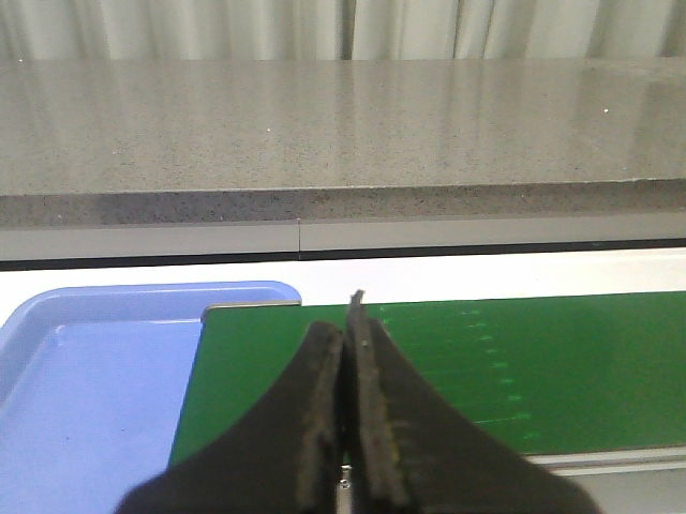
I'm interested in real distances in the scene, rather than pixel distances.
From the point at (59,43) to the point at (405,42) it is 72.9 cm.
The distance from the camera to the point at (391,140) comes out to 70.0 cm.
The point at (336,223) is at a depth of 59.5 cm.
